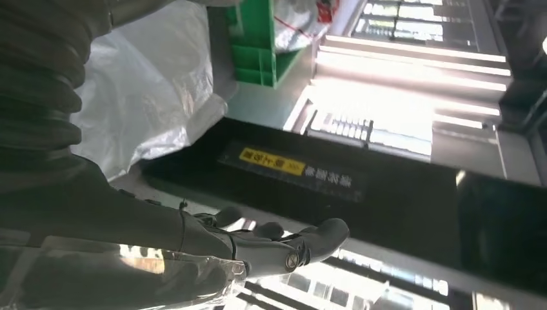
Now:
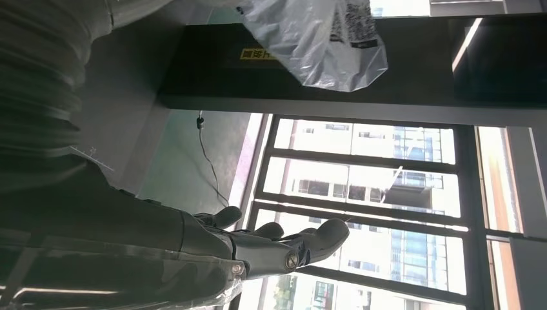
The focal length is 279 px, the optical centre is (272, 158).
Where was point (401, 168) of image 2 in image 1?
[388, 283]
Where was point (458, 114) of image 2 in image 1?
[464, 283]
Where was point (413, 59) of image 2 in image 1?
[418, 206]
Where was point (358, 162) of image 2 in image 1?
[344, 267]
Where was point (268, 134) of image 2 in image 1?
hidden
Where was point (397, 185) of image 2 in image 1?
[382, 299]
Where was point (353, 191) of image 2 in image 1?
[336, 294]
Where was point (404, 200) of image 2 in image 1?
out of view
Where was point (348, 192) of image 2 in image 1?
[330, 294]
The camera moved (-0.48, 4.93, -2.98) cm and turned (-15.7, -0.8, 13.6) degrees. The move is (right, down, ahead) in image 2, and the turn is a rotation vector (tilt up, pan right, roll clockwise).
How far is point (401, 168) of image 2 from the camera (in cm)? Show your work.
Same point in image 1: (388, 283)
Lens distortion: small
Corrected for the turn = (388, 283) rotated by (15.7, 0.8, -13.6) degrees = (401, 172)
Shift in y = 172 − 168 = 4 px, too small to triangulate
Depth ≈ 256.6 cm
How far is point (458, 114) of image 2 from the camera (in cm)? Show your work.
Same point in image 1: (464, 283)
Lens distortion: small
Corrected for the turn = (464, 283) rotated by (15.7, 0.8, -13.6) degrees = (473, 156)
Shift in y = 156 − 114 = 42 px
Pixels from centre = 156 − 158 = -2 px
Depth = (focal length × move down − pixels from centre × move ahead) / shift = (279 × 4.93 − (-2) × (-2.98)) / 42 = (1375.47 − 5.96) / 42 = 1369.51 / 42 = 32.6 cm
